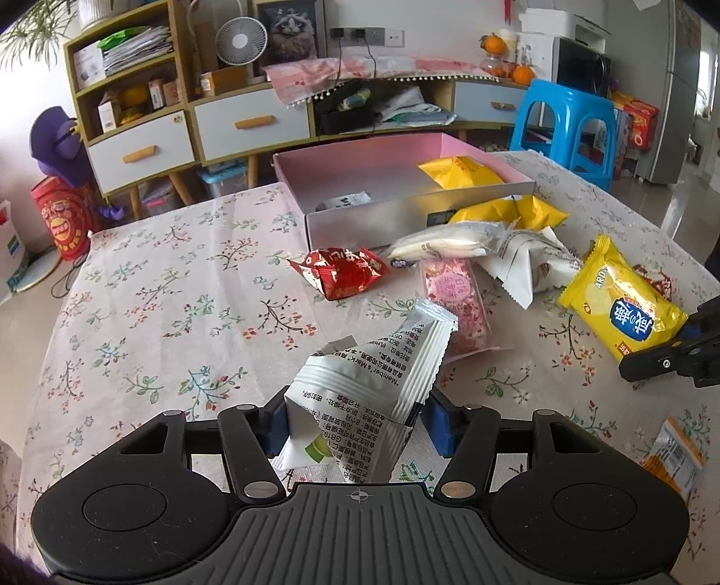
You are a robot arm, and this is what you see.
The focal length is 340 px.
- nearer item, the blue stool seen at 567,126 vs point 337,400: Point 337,400.
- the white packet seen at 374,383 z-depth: 4.6 inches.
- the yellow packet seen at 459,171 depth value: 13.2 inches.
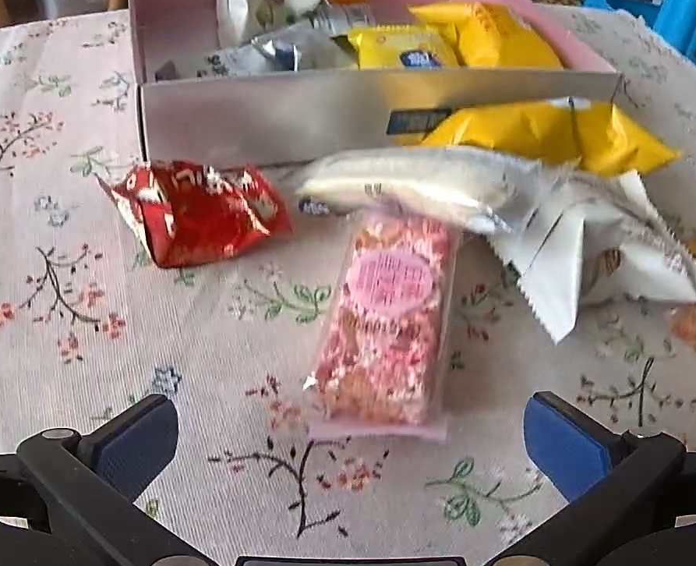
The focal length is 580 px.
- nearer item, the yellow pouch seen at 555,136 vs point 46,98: The yellow pouch seen at 555,136.
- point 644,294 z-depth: 8.2 inches.
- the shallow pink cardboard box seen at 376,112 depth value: 9.8 inches.
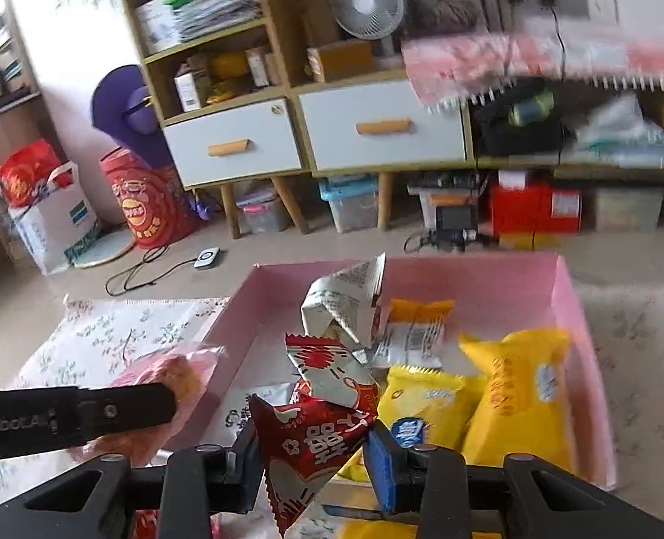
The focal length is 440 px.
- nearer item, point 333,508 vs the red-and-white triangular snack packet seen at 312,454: The red-and-white triangular snack packet seen at 312,454.
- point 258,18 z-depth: 35.0 inches.
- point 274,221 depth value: 49.3 inches.
